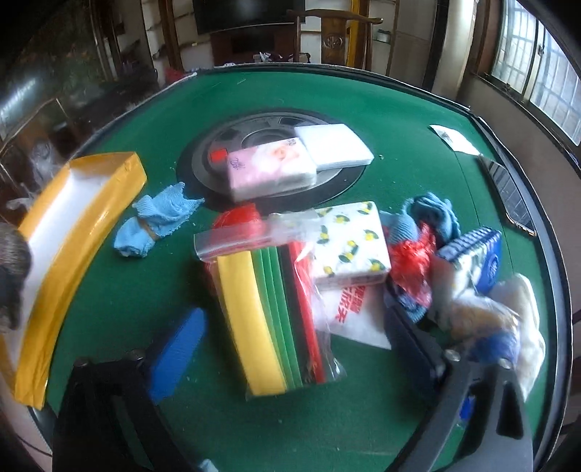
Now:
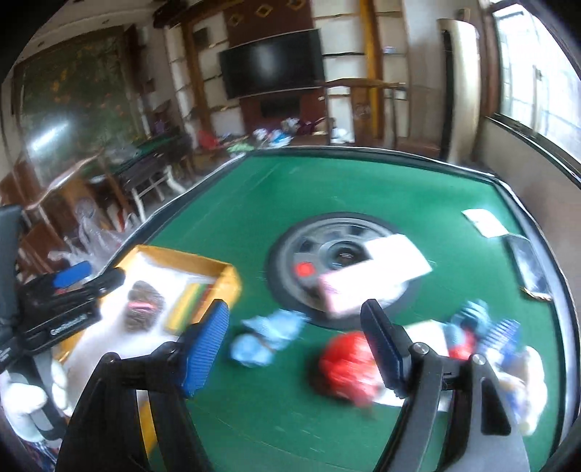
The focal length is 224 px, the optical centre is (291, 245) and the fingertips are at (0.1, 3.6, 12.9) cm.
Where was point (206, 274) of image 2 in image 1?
[115, 170]
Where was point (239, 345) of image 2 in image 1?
[122, 230]
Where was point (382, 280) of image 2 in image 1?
[304, 157]
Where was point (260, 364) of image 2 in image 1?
[136, 250]
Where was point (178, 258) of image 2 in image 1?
[98, 163]
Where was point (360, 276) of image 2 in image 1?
[274, 151]
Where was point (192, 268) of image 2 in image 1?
[107, 168]
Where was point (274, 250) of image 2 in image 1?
[193, 143]
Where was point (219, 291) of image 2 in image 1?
[118, 179]
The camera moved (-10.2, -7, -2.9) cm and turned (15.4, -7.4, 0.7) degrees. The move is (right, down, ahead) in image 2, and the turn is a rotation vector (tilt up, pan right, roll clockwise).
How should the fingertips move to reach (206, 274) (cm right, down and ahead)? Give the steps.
In image 1: (115, 170)
Lens distortion: too large to triangulate
Depth ≈ 28.9 cm
Right of the camera ≈ -11.7 cm
Down from the camera ≈ 3.9 cm
From the fingertips = (right, down, depth) − fingertips = (-11.7, 3.9, 28.9) − (0.1, 3.6, 12.9) = (-11.8, 0.3, 16.0) cm
Between the fingers? no
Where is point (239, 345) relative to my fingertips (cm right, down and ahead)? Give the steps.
In image 1: (122, 230)
Lens distortion: too large to triangulate
Depth ≈ 19.9 cm
Right of the camera ≈ -5.1 cm
Down from the camera ≈ 9.7 cm
From the fingertips = (right, down, depth) − fingertips = (-5.1, 9.7, 19.9) − (0.1, 3.6, 12.9) = (-5.2, 6.1, 7.0) cm
Between the fingers? no
